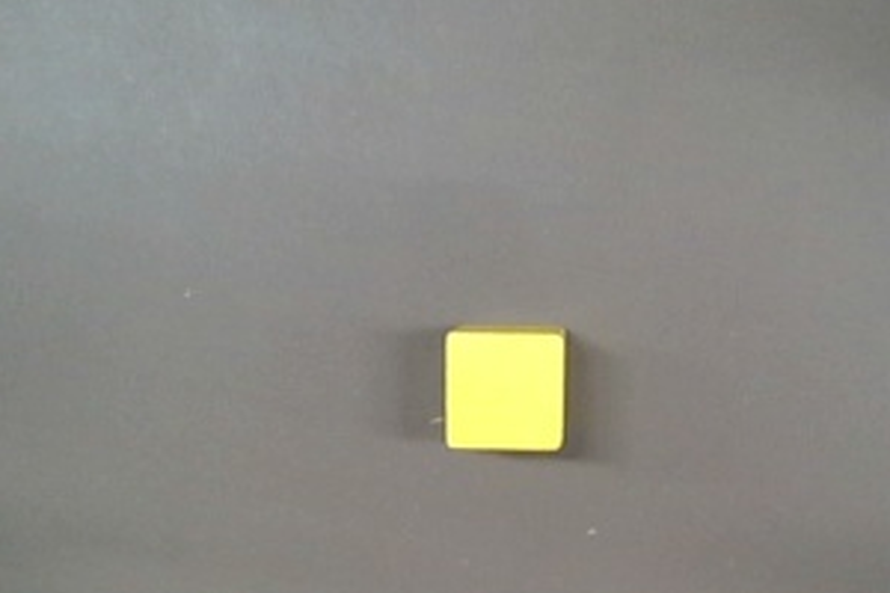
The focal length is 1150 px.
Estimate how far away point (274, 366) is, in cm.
54.2
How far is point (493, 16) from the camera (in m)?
0.51
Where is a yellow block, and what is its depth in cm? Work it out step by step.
Location: (505, 372)
Endpoints: (505, 327), (505, 449)
Size in pixels = 449 − 327 = 122 px
Actual size ≈ 5.4 cm
Distance = focal length × actual size / size in pixels = 1150 × 5.4 / 122 = 50.9 cm
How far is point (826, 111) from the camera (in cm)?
51.1
